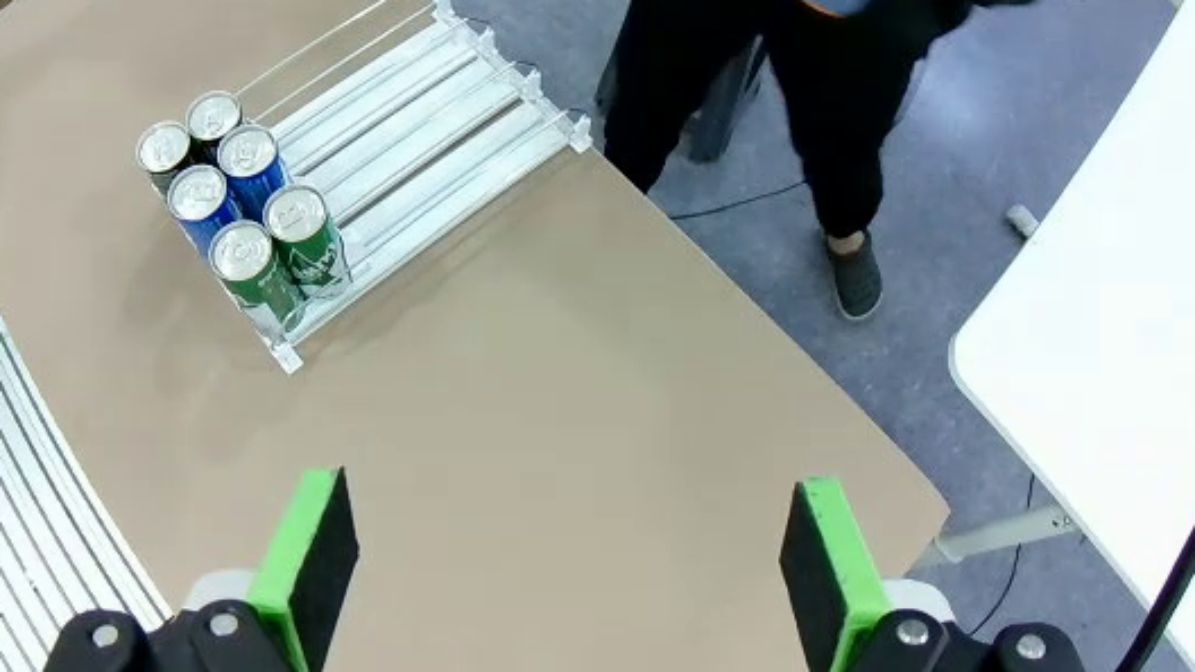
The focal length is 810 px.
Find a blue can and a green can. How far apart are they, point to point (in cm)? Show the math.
Blue can: at (202, 202), depth ≈ 61.7 cm
Green can: at (297, 218), depth ≈ 61.9 cm
Offset across the image ≈ 8.4 cm
Depth offset = 61.9 − 61.7 = 0.2 cm
Straight-line distance = √(offset across the image² + depth offset²) = √(8.4² + 0.2²) = 8.4 cm
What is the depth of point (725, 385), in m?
0.73
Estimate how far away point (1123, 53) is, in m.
2.20
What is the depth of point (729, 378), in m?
0.73
